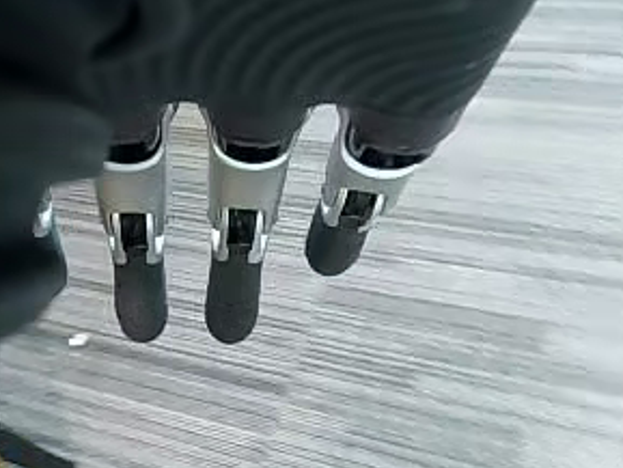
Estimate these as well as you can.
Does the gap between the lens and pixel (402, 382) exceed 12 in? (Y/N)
Y

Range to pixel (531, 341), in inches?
25.1 in

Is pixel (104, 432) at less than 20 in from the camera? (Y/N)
N

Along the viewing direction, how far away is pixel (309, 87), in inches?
3.1 in

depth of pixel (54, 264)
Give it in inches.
2.4 in

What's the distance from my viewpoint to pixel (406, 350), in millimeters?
646 mm

